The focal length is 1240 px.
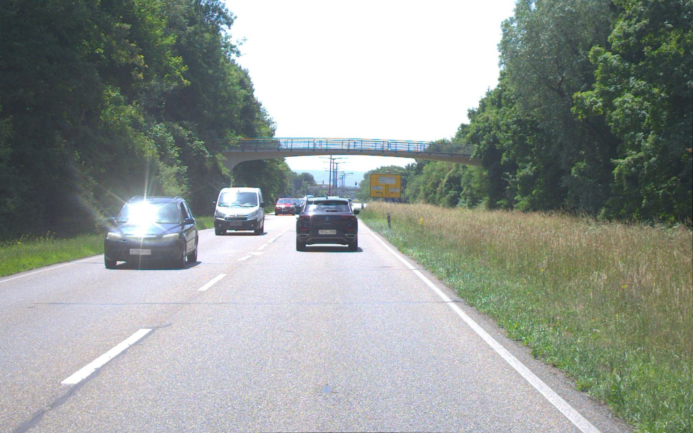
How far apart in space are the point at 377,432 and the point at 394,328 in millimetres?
6401

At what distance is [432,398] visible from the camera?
9.48 m

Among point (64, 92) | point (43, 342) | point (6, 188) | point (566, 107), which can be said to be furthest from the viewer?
point (566, 107)

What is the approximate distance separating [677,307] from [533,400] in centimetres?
533

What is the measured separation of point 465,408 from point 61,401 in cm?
300

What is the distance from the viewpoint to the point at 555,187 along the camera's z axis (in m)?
78.6

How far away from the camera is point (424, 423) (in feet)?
27.8

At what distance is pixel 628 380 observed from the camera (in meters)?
9.92

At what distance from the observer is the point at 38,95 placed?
4259cm

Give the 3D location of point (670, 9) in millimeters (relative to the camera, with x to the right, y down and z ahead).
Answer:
(11525, -7104, 43732)

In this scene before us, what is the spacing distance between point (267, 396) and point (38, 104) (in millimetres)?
42730

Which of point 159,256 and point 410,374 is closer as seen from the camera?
point 410,374

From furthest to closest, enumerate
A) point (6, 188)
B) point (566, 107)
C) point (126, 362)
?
point (566, 107), point (6, 188), point (126, 362)

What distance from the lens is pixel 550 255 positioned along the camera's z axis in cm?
2320

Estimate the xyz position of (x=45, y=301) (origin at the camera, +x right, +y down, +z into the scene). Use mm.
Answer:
(-4287, 1278, 17746)

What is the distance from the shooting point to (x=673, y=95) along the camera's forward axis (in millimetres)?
45044

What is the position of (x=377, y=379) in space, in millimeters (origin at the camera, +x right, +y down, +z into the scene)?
(283, 1396, 10401)

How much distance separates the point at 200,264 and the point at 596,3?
41.5 meters

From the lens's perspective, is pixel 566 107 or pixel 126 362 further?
pixel 566 107

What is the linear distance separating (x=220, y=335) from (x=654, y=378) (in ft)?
18.3

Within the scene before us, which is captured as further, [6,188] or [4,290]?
[6,188]

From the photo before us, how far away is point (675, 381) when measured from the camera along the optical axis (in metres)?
9.98

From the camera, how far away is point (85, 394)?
31.1 ft
